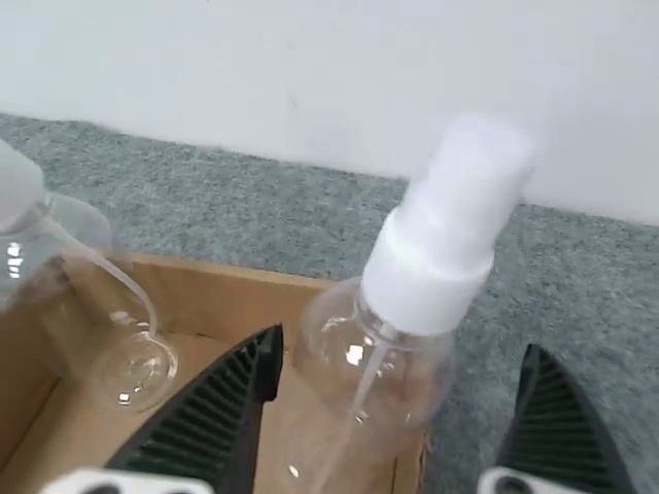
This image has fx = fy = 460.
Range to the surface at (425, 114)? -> 0.327 m
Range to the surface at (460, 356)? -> 0.264 m
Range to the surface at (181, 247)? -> 0.321 m
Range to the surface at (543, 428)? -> 0.089 m
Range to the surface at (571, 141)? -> 0.313 m
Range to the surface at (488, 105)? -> 0.309 m
